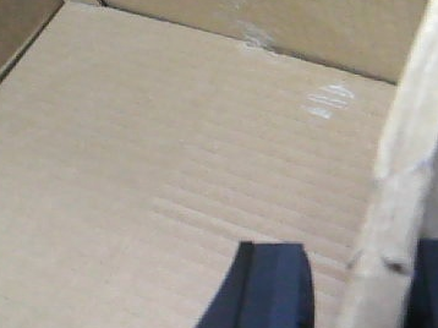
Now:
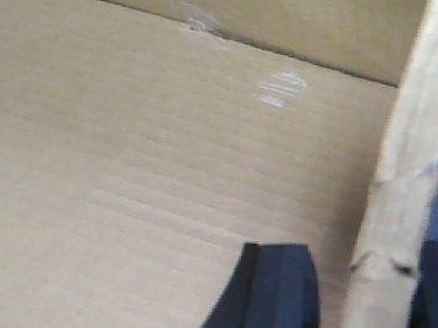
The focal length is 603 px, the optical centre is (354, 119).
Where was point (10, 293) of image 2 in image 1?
[72, 295]
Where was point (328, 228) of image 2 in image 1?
hidden
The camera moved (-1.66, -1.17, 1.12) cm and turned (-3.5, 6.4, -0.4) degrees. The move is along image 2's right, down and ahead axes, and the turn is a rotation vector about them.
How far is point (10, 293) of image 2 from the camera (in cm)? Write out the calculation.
Same point in image 1: (72, 295)
Lens distortion: small
With the camera's turn undone = (72, 295) rotated by (3.5, -6.4, 0.4) degrees = (-11, 263)
Parallax in y = 263 - 293 = -30 px
Pixels from centre = 263 - 119 = 144 px
Depth = (focal length * move down - pixels from centre * move ahead) / parallax = (603 * (-1.17) - 144 * 1.12) / (-30) = (-705.51 - 161.28) / (-30) = -866.79 / (-30) = 28.9 cm
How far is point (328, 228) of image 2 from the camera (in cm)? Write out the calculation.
Same point in image 1: hidden, so can't triangulate
Depth ≈ 29.2 cm
